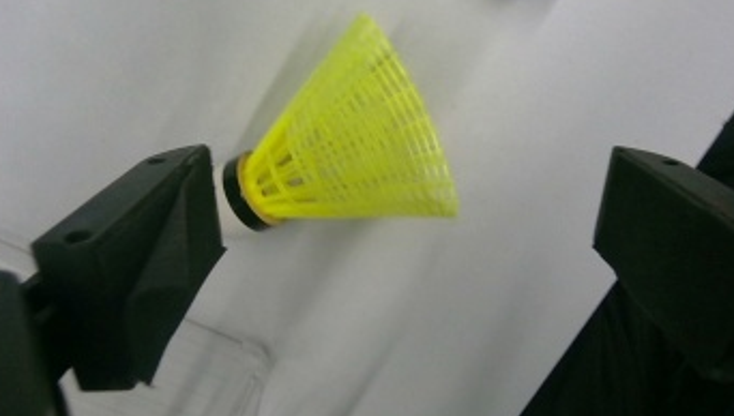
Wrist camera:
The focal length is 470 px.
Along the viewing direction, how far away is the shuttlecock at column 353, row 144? 13.4cm.
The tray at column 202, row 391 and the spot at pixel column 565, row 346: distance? 15.4cm.
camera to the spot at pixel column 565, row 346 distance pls 20.0cm.
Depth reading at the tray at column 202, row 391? 19.2cm.
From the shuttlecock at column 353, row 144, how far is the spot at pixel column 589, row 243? 11.4cm.
